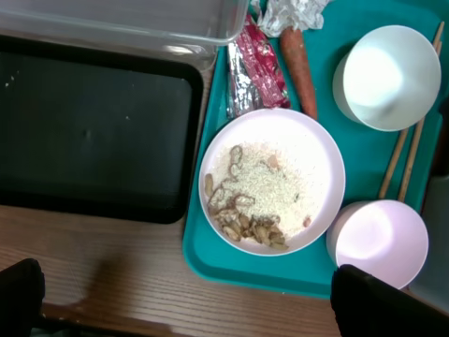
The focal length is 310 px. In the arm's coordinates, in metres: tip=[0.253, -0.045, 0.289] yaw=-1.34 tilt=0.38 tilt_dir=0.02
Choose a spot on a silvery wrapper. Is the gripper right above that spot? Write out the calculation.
Silvery wrapper: pixel (288, 13)
Spot straight below the gripper: (168, 176)
Offset right in the picture ≈ 0.136 m
Offset up in the picture ≈ 0.193 m
Picture right, in the arm's axes = (cos(yaw), sin(yaw)) = (cos(-1.34), sin(-1.34)) = (0.229, -0.973)
Picture up, in the arm's axes = (-sin(yaw), cos(yaw)) = (0.973, 0.229)
Move = offset right · picture right + offset up · picture up = 0.136 · (0.229, -0.973) + 0.193 · (0.973, 0.229) = (0.219, -0.088) m
New position = tip + move = (0.253, -0.045) + (0.219, -0.088) = (0.472, -0.133) m
Distance to move = √(0.219² + (-0.088)²) = 0.236 m
Lined up (within 0.02 m)? 0.236 ≥ 0.02, so no
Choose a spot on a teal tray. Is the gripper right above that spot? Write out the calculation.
Teal tray: pixel (296, 272)
Spot straight below the gripper: (168, 176)
Offset right in the picture ≈ 0.177 m
Offset up in the picture ≈ -0.132 m
Picture right, in the arm's axes = (cos(yaw), sin(yaw)) = (cos(-1.34), sin(-1.34)) = (0.229, -0.973)
Picture up, in the arm's axes = (-sin(yaw), cos(yaw)) = (0.973, 0.229)
Move = offset right · picture right + offset up · picture up = 0.177 · (0.229, -0.973) + (-0.132) · (0.973, 0.229) = (-0.088, -0.202) m
New position = tip + move = (0.253, -0.045) + (-0.088, -0.202) = (0.165, -0.247) m
Distance to move = √((-0.088)² + (-0.202)²) = 0.220 m
Lined up (within 0.02 m)? 0.220 ≥ 0.02, so no
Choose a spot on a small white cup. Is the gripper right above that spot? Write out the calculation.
Small white cup: pixel (388, 71)
Spot straight below the gripper: (168, 176)
Offset right in the picture ≈ 0.276 m
Offset up in the picture ≈ 0.138 m
Picture right, in the arm's axes = (cos(yaw), sin(yaw)) = (cos(-1.34), sin(-1.34)) = (0.229, -0.973)
Picture up, in the arm's axes = (-sin(yaw), cos(yaw)) = (0.973, 0.229)
Move = offset right · picture right + offset up · picture up = 0.276 · (0.229, -0.973) + 0.138 · (0.973, 0.229) = (0.197, -0.237) m
New position = tip + move = (0.253, -0.045) + (0.197, -0.237) = (0.450, -0.282) m
Distance to move = √(0.197² + (-0.237)²) = 0.308 m
Lined up (within 0.02 m)? 0.308 ≥ 0.02, so no
